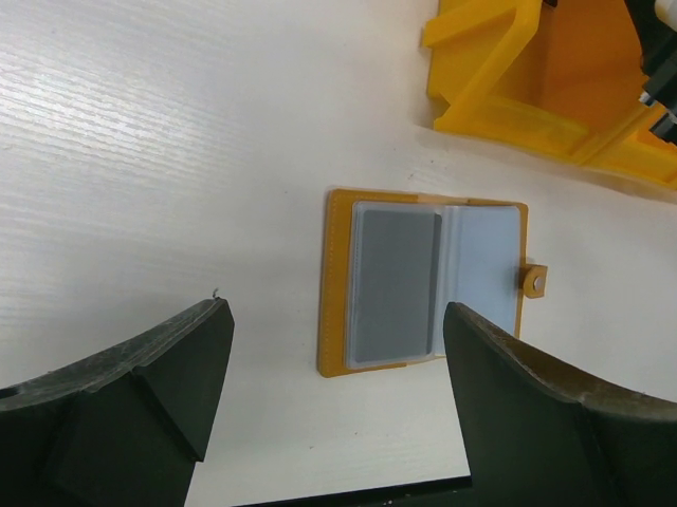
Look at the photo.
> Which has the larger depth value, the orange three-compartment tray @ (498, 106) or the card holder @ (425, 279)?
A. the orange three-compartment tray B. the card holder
B
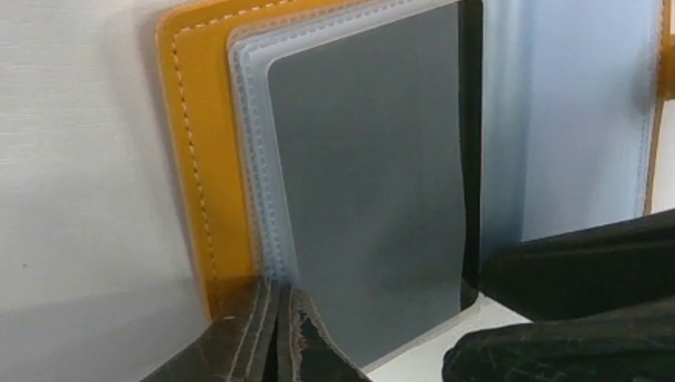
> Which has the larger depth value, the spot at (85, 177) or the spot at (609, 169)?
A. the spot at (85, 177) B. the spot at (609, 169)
B
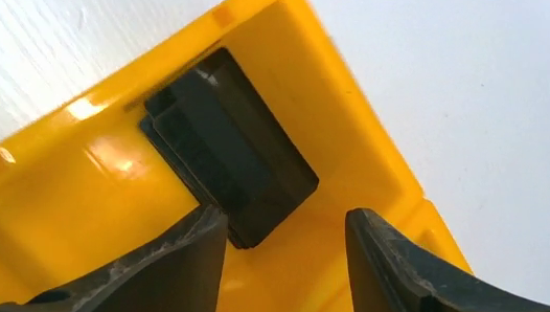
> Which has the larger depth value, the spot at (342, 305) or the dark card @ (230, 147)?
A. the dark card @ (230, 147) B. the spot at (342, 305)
A
